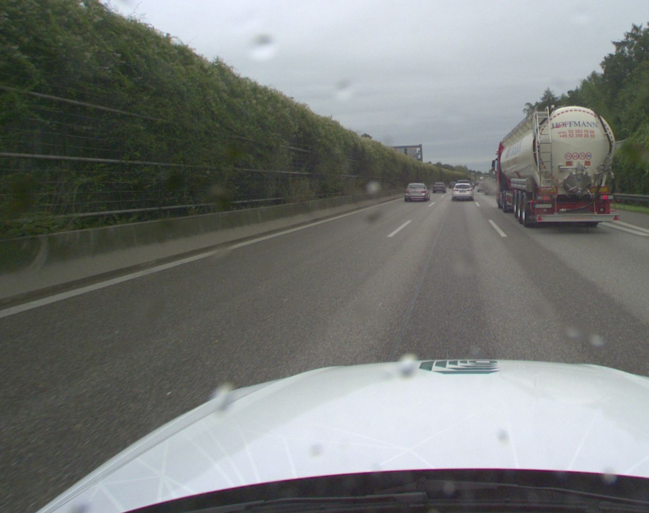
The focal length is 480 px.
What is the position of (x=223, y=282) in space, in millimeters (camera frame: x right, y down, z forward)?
(-1461, 350, 8308)

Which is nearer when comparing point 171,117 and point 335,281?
point 335,281

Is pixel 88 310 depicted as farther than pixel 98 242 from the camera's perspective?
No

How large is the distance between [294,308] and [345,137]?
2249 centimetres

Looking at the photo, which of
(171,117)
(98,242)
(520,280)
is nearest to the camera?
(520,280)

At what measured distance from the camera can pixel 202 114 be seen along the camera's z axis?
12994 millimetres

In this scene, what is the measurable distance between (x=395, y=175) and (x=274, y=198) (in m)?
30.9

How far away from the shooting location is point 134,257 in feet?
33.4

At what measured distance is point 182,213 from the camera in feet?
44.1

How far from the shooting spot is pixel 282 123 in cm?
1880

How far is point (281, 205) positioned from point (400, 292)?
449 inches

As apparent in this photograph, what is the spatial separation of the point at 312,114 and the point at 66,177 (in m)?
15.2

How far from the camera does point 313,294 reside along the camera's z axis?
7.01 m

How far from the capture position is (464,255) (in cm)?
963

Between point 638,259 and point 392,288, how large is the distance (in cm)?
488

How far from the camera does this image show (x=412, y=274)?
7871mm

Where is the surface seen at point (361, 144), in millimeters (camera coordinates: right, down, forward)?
(2507, -7264, 31432)

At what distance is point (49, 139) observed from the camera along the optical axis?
956cm

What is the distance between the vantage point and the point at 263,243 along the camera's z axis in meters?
13.3

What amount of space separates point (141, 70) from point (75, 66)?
5.06 ft

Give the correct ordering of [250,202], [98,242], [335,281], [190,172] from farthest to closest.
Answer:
[250,202]
[190,172]
[98,242]
[335,281]

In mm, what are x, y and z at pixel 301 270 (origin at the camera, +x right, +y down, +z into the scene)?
(-299, 225, 8769)

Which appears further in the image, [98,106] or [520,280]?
[98,106]
